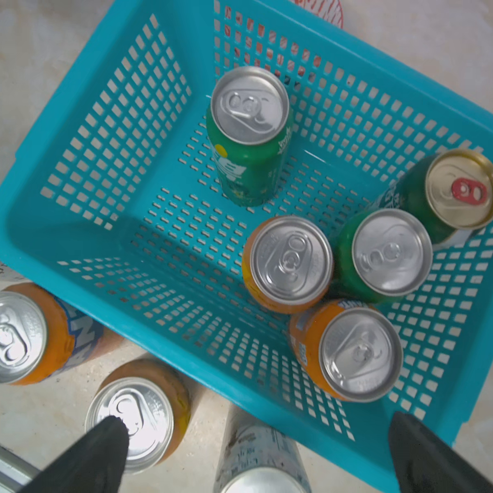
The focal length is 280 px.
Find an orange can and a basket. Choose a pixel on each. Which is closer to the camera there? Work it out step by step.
Orange can: at (290, 257), depth ~ 17.9 cm
Basket: at (93, 243), depth ~ 24.8 cm
Compare the depths: 17.9 < 24.8
Closer to the camera: orange can
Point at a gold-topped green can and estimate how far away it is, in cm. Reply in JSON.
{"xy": [463, 187], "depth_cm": 18.7}
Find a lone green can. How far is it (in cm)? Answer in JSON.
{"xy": [249, 107], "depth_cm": 19.0}
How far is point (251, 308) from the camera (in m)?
0.29
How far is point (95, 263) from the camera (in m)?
0.23
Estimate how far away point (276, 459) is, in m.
0.15
